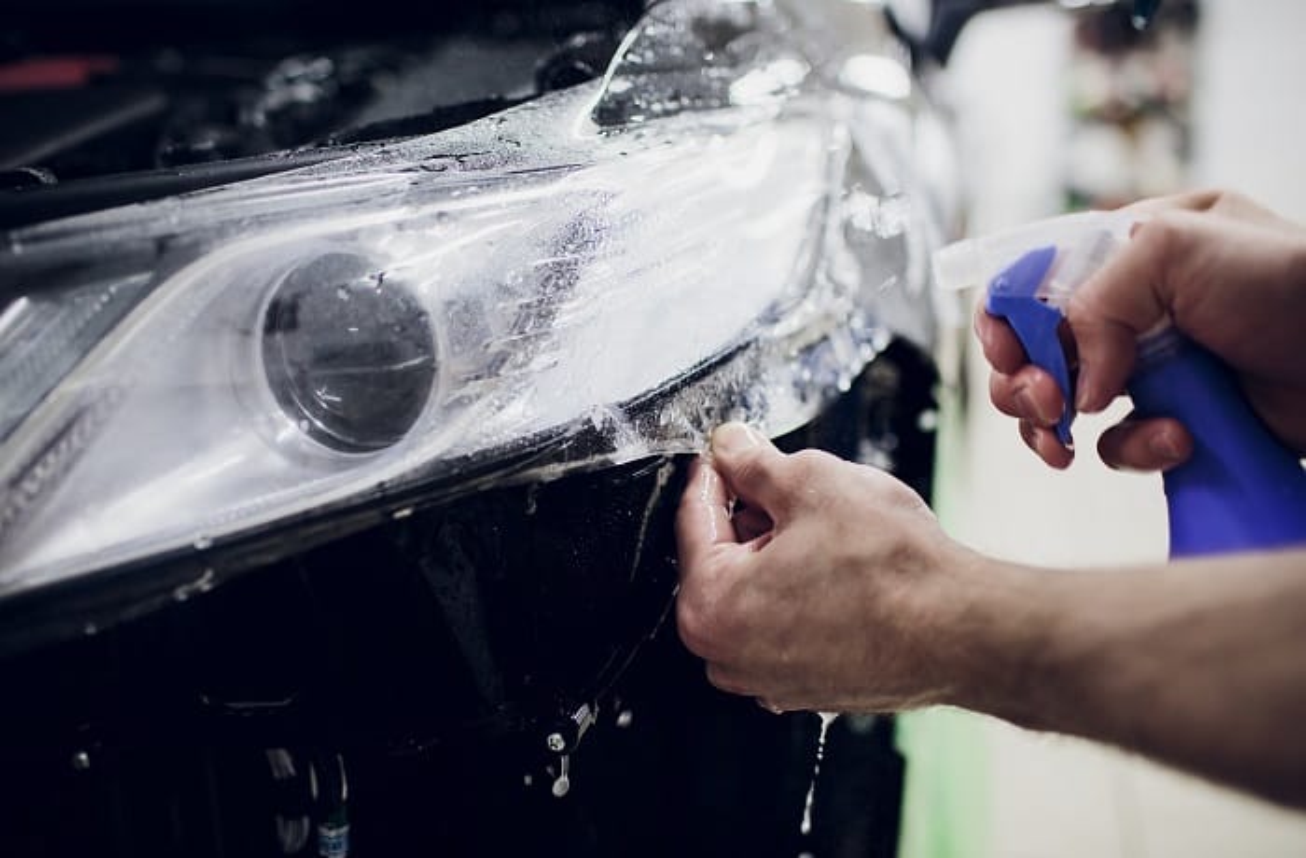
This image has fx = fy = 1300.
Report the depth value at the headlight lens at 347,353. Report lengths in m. 0.464 meters
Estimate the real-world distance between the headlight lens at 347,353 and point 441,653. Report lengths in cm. 11.5 centimeters
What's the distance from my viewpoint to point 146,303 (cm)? 43.6 centimeters
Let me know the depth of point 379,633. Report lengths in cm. 46.7 centimeters
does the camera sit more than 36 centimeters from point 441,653 yes
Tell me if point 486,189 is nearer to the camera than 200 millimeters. no
